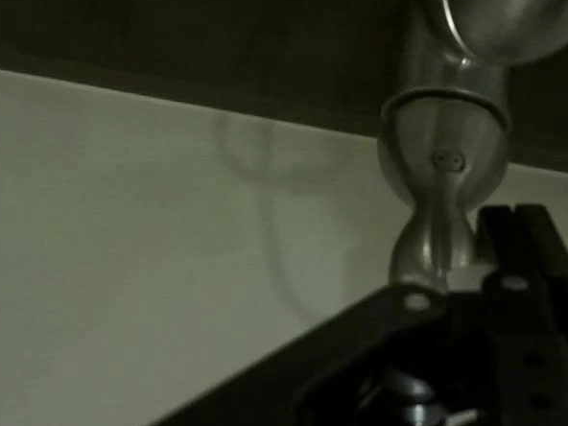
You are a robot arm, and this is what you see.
pixel 419,49 depth from viewpoint (millimeters): 256
lens-to-pixel 284,53 distance (millimeters): 372
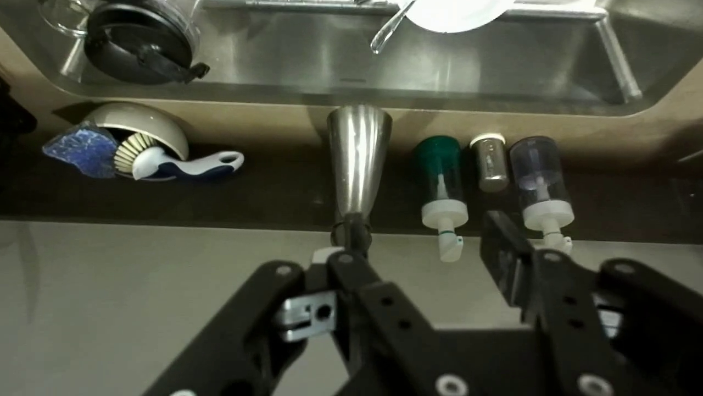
pixel 44,317 depth from viewpoint (millimeters): 533
lens-to-pixel 359,168 distance (millimeters): 297
